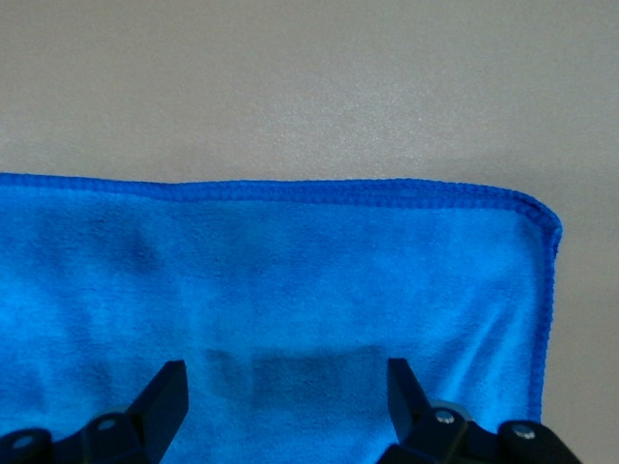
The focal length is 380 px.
**Question:** What's the depth to the spot at (461, 19) in cm? Just the number.
**Answer:** 14.7

**Question:** Checking: how far is the towel seen at (290, 290) from my camera right now in cm? Just the number.
**Answer:** 15.6

**Question:** Tell me the distance from the camera to the spot at (566, 53). (Unit: cm) Just the number.
**Answer:** 15.0

**Question:** What's the depth of the spot at (434, 294) in this frame in cm? Just the number.
**Answer:** 15.8

**Question:** Distance from the towel seen at (290, 290) to the spot at (429, 133) in cm? Just the number.
**Answer:** 8.6

**Question:** Measure the spot at (443, 187) to the spot at (566, 53), straight line. (Unit: cm) Just the number.
**Answer:** 7.3

**Question:** What's the z-distance of the spot at (21, 40) from the camera in cm? Just the number.
**Answer:** 14.3

**Question:** how far the spot at (21, 40) from the spot at (280, 273)
(Unit: cm) Just the number.
**Answer:** 13.4

